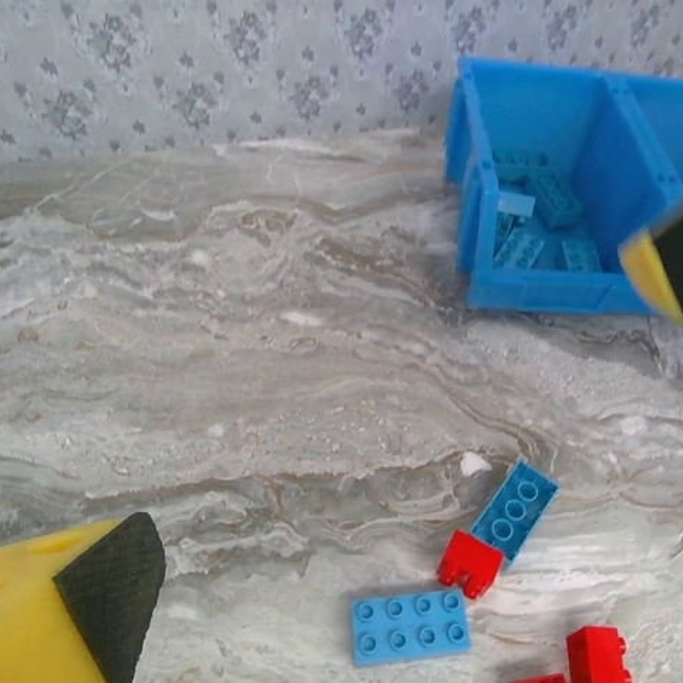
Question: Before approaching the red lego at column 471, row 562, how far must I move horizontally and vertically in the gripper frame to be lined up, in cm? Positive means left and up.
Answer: -2.7, -18.4

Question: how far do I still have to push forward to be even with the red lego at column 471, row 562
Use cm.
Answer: 16.9

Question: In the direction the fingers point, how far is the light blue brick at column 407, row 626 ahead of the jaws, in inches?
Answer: 5.5

